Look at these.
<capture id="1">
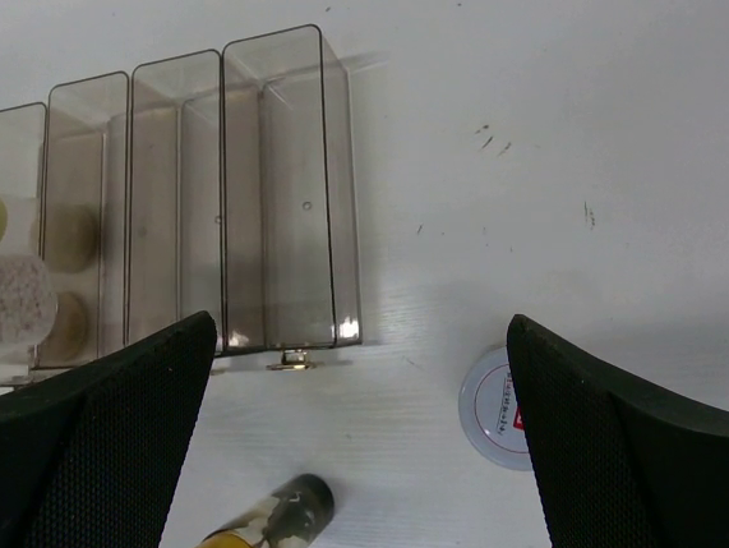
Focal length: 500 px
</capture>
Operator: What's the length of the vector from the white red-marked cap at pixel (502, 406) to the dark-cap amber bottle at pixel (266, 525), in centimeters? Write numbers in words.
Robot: fifteen centimetres
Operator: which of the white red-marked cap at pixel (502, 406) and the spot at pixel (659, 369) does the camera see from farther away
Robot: the spot at pixel (659, 369)
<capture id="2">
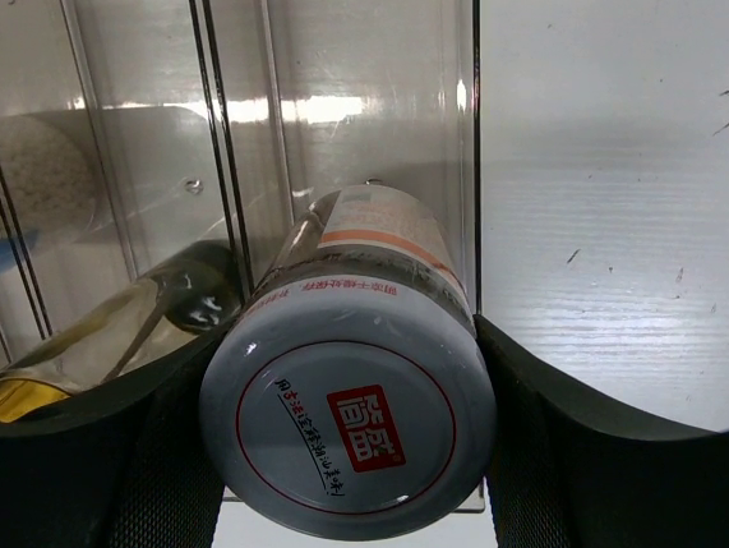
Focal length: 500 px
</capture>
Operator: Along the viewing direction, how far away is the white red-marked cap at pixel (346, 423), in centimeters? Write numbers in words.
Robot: ten centimetres
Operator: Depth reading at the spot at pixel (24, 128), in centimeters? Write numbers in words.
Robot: twenty-two centimetres
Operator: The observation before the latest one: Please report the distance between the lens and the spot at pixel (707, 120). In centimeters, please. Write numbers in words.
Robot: thirty-two centimetres
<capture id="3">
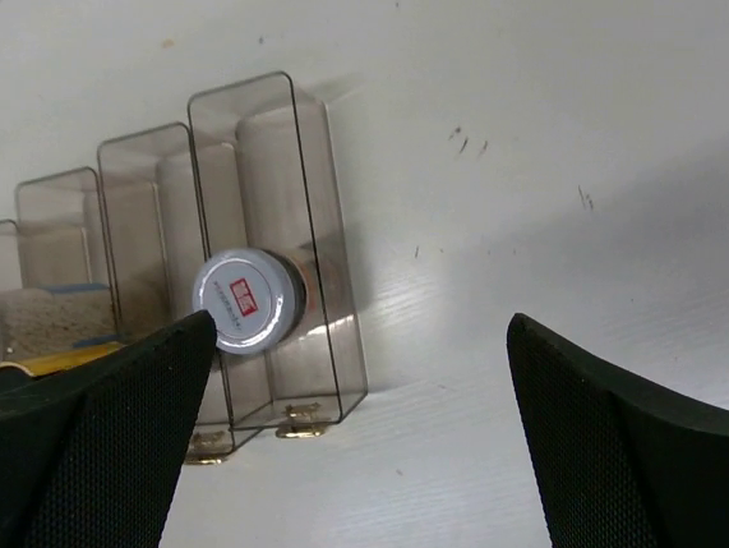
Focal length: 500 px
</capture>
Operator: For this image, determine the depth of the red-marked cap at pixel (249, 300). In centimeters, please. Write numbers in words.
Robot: twenty-nine centimetres
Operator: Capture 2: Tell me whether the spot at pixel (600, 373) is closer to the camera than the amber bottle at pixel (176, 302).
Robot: no
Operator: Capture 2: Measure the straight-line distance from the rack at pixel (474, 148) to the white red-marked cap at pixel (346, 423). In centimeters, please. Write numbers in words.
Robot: fourteen centimetres
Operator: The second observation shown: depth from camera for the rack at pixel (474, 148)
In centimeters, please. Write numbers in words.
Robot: twenty centimetres
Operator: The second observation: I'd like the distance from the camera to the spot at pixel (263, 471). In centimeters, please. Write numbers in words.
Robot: eleven centimetres
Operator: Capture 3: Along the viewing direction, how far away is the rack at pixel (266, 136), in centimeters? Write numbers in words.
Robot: thirty-nine centimetres
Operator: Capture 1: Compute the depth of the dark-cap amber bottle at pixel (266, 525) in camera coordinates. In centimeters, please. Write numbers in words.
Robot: twenty-nine centimetres
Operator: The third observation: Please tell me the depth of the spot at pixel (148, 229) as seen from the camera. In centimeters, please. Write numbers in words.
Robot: forty-two centimetres
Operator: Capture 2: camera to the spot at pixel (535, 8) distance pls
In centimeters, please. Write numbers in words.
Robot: eighteen centimetres
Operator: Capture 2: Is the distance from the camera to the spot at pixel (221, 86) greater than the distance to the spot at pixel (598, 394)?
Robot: yes
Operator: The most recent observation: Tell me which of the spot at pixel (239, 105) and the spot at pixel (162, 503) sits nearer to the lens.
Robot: the spot at pixel (162, 503)
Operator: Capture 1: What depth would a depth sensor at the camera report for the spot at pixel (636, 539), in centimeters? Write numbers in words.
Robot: eight centimetres
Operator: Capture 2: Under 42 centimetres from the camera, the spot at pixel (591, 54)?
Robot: yes
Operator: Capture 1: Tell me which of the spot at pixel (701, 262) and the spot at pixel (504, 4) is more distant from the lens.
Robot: the spot at pixel (504, 4)
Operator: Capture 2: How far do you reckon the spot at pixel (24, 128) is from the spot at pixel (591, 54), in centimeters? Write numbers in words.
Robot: twenty-four centimetres
